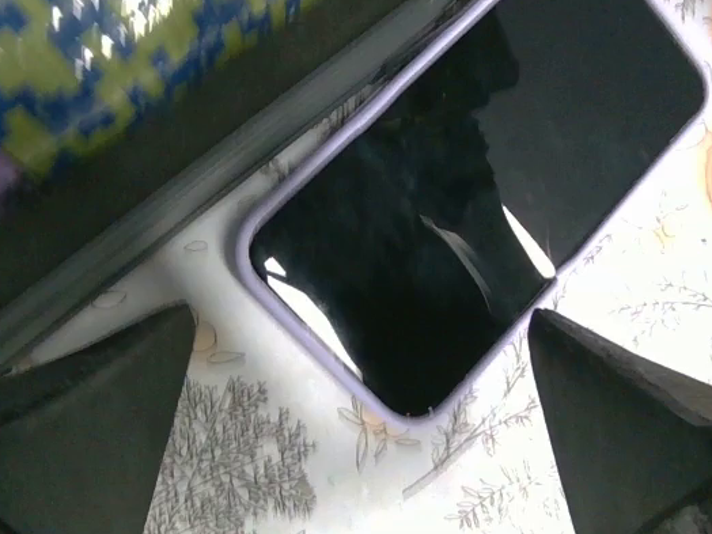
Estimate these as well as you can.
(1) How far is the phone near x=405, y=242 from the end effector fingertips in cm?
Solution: ~2.6 centimetres
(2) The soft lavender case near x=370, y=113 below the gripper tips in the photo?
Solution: no
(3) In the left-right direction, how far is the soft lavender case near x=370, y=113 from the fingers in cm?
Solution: right by 0.4 centimetres
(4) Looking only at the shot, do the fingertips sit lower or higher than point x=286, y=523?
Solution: higher
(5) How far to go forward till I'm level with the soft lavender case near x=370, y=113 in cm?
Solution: ~4.9 centimetres
